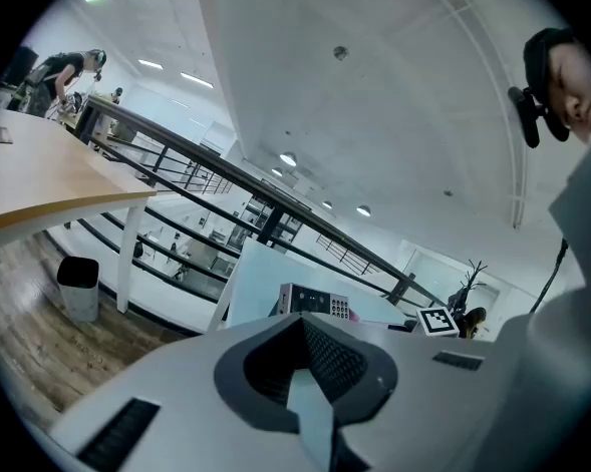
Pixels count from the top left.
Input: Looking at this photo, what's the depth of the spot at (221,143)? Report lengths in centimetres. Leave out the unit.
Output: 432.2
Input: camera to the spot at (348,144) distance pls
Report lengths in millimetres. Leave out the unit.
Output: 3350
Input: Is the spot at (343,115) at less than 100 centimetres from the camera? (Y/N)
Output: N
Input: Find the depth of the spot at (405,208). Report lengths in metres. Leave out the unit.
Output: 3.823
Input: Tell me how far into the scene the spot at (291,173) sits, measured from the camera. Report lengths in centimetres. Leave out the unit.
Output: 630.6
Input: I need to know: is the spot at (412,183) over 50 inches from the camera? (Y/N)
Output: Y
